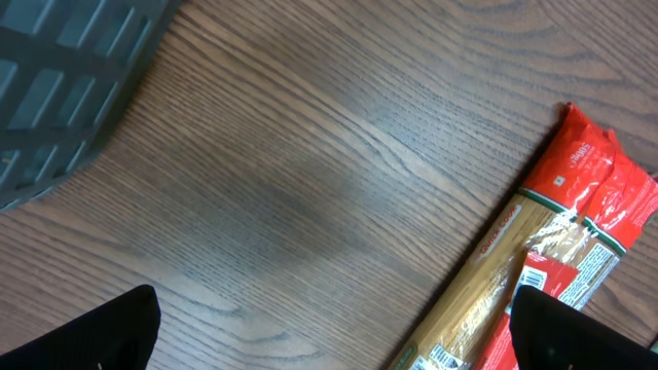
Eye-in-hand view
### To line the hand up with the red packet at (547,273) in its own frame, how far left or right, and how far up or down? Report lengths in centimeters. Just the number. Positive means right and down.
(13.6, 6.8)

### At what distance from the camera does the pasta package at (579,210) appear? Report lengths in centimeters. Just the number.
20.9

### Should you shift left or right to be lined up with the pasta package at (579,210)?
right

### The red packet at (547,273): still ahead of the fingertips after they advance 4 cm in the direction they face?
yes

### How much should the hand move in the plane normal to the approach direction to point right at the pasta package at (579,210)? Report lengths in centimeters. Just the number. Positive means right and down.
(15.8, 3.3)

